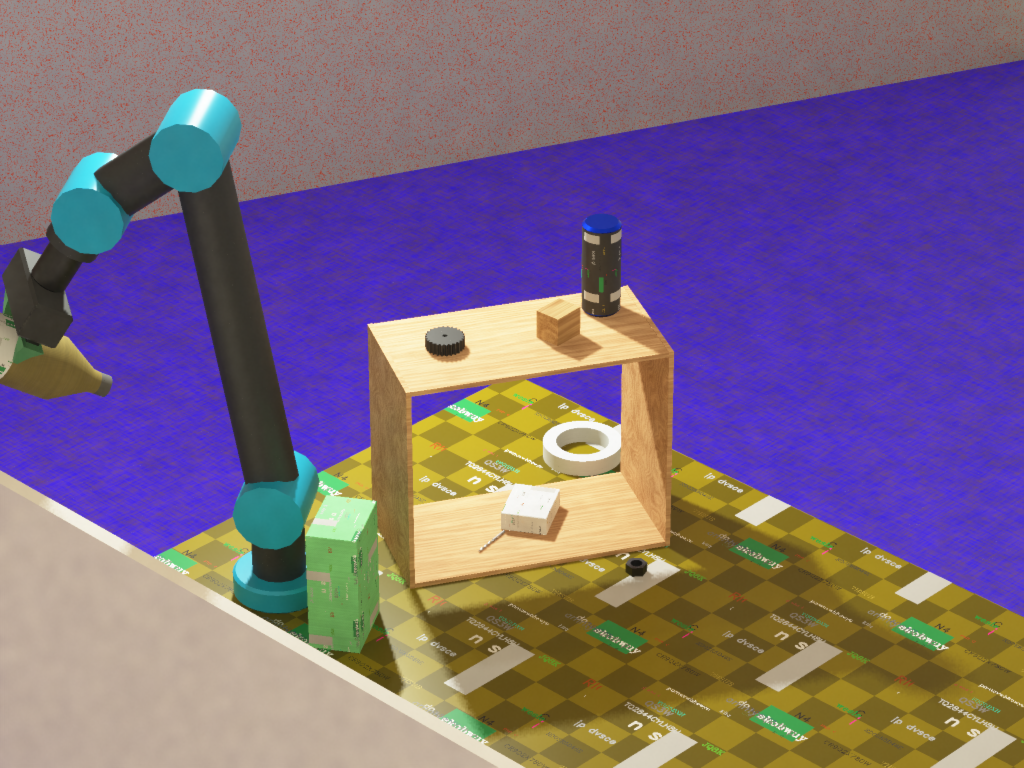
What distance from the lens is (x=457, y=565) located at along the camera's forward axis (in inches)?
195.92

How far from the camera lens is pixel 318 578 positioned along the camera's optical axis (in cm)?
476.0

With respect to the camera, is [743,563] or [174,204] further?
[174,204]

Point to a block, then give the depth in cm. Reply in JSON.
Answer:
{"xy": [558, 322], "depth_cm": 487.9}

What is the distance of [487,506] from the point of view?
5.108 meters

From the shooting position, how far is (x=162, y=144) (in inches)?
180.02

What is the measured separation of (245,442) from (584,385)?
7.257 feet

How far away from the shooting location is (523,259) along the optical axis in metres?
7.392

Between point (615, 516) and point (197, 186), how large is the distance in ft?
2.767

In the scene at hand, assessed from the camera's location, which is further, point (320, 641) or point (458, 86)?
point (458, 86)

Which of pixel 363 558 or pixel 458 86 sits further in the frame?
pixel 458 86

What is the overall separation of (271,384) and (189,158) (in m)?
0.349

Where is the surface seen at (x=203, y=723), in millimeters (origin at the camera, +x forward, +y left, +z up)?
(4413, 370, -407)

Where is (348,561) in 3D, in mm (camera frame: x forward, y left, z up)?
(4736, 210, -228)

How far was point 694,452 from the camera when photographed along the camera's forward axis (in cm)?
673.3

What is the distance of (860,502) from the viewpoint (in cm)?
657.9

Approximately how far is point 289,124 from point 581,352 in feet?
9.176

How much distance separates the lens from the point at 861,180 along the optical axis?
7.694m
